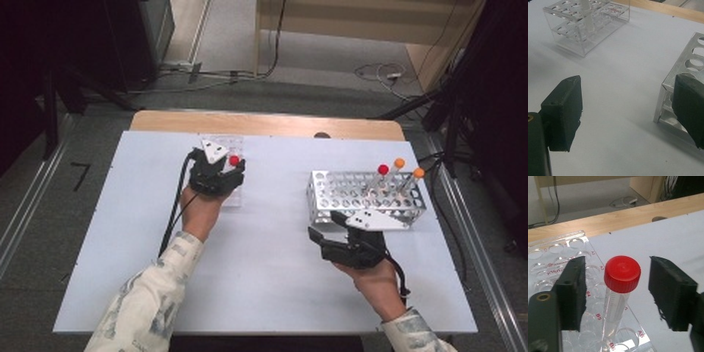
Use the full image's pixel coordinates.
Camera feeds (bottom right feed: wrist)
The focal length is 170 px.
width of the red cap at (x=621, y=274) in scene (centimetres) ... 2.0
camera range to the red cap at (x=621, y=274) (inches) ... 3.6
